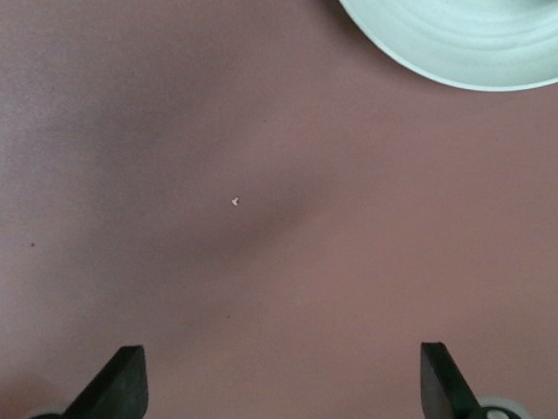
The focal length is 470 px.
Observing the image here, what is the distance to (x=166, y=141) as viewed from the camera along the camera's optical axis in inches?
10.65

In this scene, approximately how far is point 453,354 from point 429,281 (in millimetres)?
99

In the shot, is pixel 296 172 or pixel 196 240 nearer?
pixel 296 172

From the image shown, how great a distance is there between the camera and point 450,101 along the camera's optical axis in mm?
266

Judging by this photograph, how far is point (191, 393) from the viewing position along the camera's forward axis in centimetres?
40.3

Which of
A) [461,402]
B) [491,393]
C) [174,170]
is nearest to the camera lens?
[461,402]

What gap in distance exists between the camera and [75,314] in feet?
1.122

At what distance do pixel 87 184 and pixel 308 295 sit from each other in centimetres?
17.0

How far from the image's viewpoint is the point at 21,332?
1.139 feet

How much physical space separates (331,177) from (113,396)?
0.192m

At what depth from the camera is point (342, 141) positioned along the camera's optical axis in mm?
277

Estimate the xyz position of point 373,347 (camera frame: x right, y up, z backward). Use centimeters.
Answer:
(7.9, -11.5, -39.0)

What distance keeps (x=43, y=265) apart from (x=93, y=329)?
0.064m

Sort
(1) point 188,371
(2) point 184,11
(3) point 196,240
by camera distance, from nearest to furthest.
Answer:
(2) point 184,11 < (3) point 196,240 < (1) point 188,371

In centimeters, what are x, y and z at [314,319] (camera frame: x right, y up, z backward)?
(2.8, -8.5, -36.5)

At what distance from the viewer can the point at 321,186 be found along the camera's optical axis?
0.295m

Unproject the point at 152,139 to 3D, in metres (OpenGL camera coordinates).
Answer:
(-0.072, 0.040, -0.269)

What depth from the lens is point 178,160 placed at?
27.8cm

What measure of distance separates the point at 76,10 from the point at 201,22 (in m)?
0.060

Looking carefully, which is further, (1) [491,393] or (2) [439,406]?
(1) [491,393]

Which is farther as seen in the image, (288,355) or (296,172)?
(288,355)

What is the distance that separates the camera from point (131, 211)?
29.6 centimetres

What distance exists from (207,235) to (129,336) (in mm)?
110
